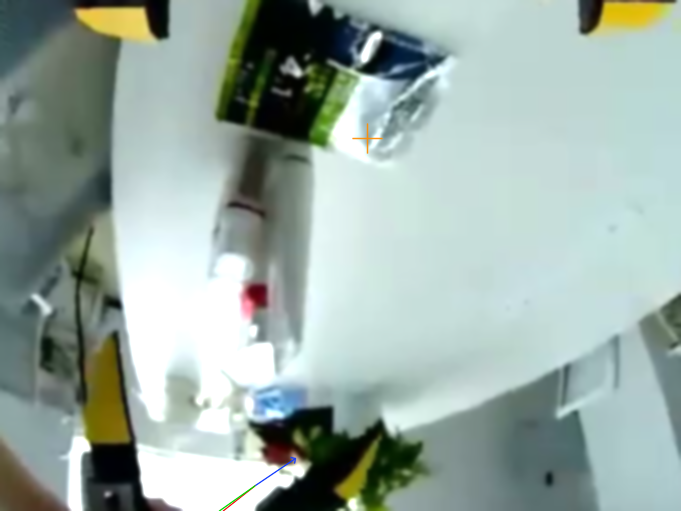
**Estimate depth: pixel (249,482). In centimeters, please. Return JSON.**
{"result_cm": 187.7}

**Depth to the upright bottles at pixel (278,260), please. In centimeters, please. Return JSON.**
{"result_cm": 23.3}

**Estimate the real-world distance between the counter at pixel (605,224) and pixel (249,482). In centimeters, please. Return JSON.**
{"result_cm": 216.1}

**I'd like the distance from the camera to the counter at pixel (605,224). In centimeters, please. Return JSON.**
{"result_cm": 43.0}

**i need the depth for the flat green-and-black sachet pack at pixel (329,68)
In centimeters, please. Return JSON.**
{"result_cm": 25.4}

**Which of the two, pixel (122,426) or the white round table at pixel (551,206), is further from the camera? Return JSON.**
{"result": "white round table at pixel (551,206)"}

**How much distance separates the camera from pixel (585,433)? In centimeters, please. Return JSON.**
{"result_cm": 216.7}

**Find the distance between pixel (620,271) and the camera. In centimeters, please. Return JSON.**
{"result_cm": 55.0}

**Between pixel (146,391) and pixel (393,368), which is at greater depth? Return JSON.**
{"result": "pixel (146,391)"}

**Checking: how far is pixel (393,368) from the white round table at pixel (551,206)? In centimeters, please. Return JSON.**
{"result_cm": 54.6}

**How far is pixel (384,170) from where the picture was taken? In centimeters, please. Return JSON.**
{"result_cm": 34.2}

